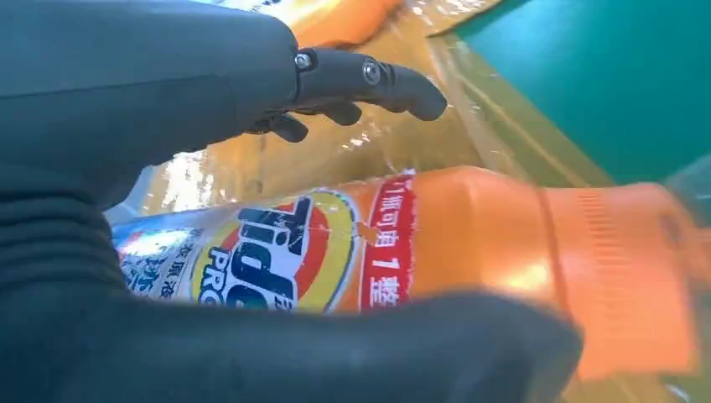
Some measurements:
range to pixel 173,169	36.3 cm.
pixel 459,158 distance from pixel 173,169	29.2 cm.
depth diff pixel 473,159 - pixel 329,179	-4.7 cm.
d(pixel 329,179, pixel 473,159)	9.8 cm.
